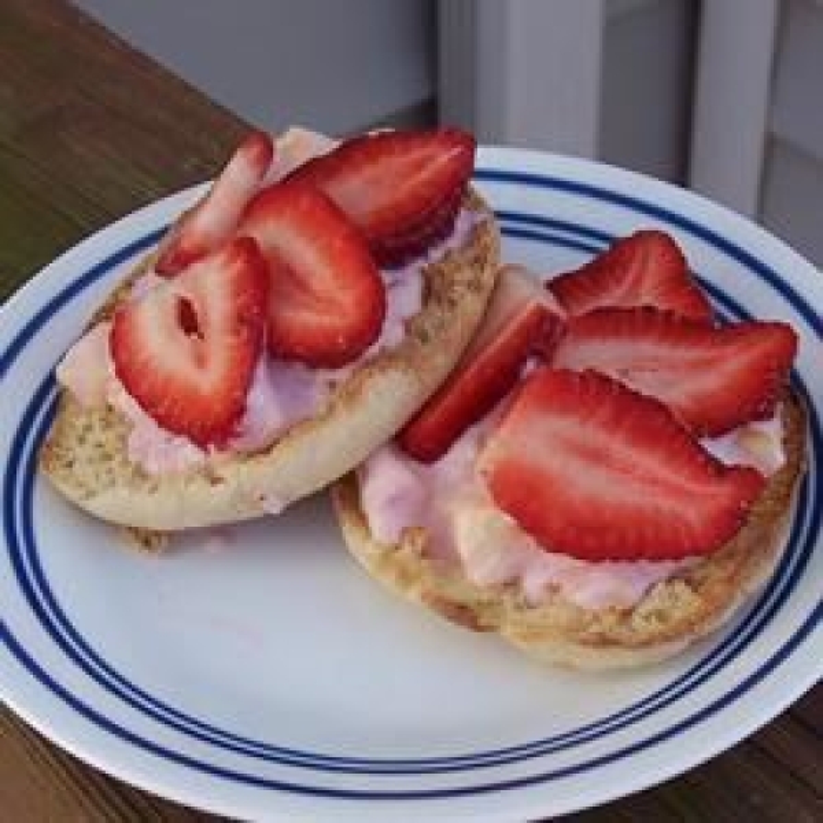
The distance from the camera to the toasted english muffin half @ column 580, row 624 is 58.0 centimetres.
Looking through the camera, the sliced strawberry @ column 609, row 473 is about 58.4 centimetres away.
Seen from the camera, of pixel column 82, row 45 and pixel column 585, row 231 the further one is pixel column 82, row 45.
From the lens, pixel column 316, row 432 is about 60.2 centimetres away.
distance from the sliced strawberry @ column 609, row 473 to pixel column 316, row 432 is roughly 6.0 centimetres
